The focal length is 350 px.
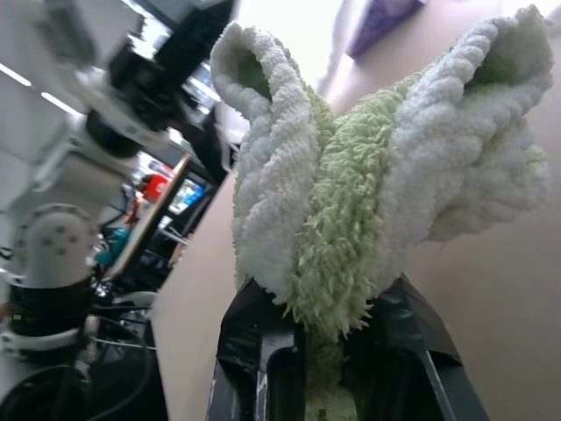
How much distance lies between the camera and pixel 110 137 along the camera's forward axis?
0.26 metres

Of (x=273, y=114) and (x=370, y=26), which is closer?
(x=273, y=114)

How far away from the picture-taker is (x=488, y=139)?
64 millimetres

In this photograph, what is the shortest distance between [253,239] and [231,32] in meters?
0.05

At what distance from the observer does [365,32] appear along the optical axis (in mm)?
402

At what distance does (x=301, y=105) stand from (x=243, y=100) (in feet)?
0.05

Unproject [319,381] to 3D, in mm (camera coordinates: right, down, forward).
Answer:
(8, 32, 65)

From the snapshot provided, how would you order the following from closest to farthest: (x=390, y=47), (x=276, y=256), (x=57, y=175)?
(x=276, y=256) → (x=57, y=175) → (x=390, y=47)

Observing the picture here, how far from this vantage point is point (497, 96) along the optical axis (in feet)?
0.22

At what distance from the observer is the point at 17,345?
0.29 meters

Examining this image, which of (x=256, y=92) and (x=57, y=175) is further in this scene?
(x=57, y=175)

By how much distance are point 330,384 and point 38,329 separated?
31.9cm

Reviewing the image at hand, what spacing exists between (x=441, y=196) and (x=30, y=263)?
0.31 m

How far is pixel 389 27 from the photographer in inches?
15.51

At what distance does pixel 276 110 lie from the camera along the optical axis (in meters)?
0.07

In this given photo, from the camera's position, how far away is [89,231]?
0.29 m

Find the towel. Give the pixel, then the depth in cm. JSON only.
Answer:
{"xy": [367, 184], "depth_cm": 5.8}

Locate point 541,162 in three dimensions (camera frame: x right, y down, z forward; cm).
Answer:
(5.4, -1.0, 7.1)
